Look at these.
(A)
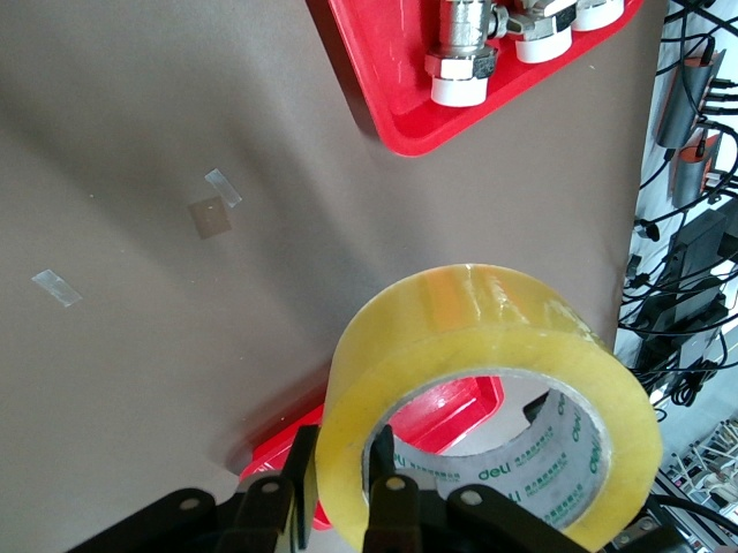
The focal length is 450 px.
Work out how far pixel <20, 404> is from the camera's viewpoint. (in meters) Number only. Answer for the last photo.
0.347

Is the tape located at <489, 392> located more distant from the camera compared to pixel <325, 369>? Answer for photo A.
yes

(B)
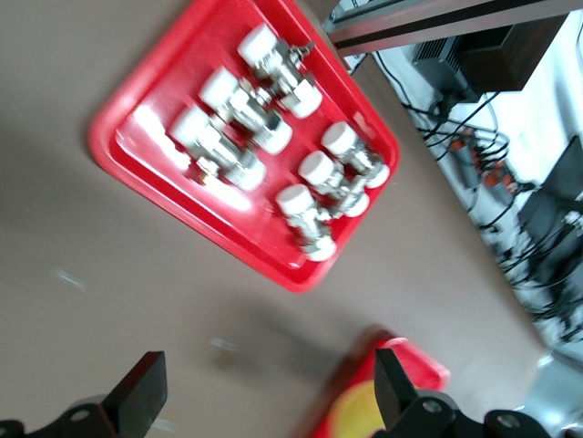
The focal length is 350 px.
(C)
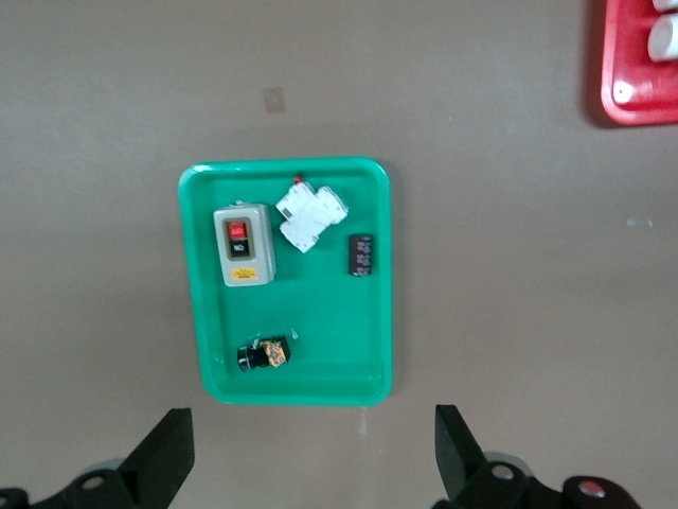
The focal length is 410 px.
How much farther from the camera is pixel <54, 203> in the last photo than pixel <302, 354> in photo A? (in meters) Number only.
0.096

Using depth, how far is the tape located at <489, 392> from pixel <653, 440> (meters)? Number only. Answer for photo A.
0.530

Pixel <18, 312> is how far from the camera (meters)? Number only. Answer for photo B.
0.355

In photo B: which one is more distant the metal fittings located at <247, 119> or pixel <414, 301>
pixel <414, 301>

